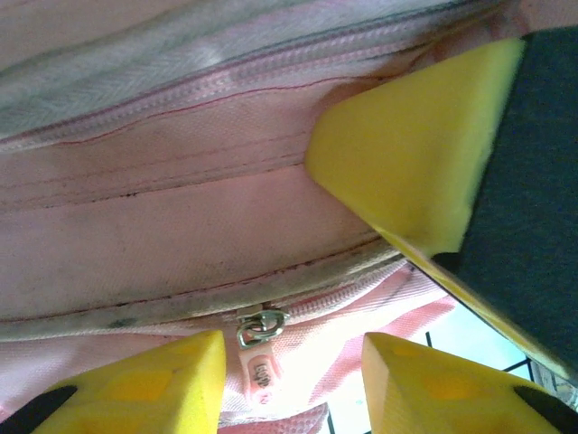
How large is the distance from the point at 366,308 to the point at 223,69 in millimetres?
85

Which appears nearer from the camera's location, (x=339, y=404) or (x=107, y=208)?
(x=107, y=208)

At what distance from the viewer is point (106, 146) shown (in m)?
0.085

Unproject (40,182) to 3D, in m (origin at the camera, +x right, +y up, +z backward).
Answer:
(-0.060, 0.009, -0.087)

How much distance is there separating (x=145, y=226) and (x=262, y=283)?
32 mm

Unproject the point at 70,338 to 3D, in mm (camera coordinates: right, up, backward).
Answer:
(-61, -34, -100)

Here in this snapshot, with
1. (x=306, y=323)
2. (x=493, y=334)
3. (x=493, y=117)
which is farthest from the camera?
(x=493, y=334)

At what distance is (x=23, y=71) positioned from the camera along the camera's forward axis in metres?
0.071

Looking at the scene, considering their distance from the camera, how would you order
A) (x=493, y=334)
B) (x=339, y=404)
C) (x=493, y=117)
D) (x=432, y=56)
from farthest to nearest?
1. (x=493, y=334)
2. (x=339, y=404)
3. (x=432, y=56)
4. (x=493, y=117)

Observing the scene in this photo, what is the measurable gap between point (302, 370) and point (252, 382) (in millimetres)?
18

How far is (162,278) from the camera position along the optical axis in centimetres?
8.8

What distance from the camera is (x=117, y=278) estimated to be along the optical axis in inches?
3.45

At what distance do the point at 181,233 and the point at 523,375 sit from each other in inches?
14.47

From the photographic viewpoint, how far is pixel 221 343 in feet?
0.284

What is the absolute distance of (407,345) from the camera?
0.270ft

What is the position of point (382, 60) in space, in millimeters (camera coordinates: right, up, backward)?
(20, 33, -74)

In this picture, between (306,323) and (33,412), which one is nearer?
(33,412)

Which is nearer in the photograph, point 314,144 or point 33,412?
point 33,412

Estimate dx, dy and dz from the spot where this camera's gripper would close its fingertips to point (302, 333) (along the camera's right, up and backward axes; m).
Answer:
(0.003, 0.000, -0.012)

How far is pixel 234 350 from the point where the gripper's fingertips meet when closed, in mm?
17

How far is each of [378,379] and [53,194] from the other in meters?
0.090

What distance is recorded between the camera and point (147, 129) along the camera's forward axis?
8.2 centimetres

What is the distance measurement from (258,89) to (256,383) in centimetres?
7.9

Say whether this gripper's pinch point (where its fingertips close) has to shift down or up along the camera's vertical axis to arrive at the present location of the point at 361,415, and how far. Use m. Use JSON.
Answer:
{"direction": "down", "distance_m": 0.119}

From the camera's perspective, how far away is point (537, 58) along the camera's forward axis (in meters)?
0.050

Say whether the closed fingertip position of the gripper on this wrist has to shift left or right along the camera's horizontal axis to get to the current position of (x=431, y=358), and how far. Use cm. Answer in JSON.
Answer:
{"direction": "right", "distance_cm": 2.9}

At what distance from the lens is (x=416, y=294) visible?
0.129m
